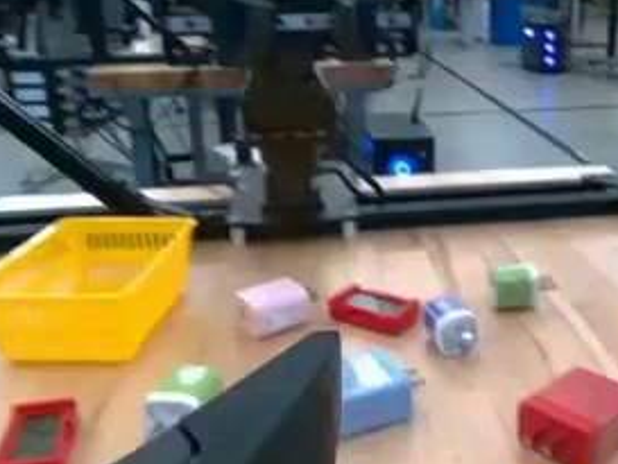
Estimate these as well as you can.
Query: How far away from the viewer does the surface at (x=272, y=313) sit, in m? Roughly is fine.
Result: It's roughly 0.54 m from the lens.
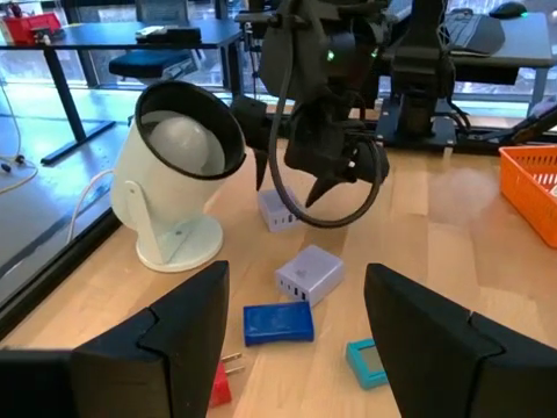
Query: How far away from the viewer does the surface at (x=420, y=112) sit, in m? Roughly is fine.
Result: It's roughly 0.61 m from the lens.
